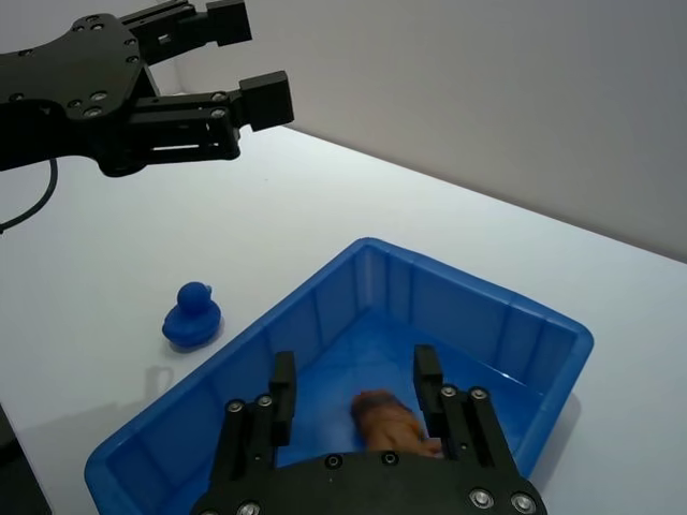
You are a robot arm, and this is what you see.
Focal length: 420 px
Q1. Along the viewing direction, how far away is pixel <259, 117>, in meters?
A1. 0.170 m

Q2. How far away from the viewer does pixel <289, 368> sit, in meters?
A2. 0.160 m

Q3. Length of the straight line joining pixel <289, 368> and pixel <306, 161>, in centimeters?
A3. 48.1 cm

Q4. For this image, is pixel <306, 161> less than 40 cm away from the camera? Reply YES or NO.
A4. NO

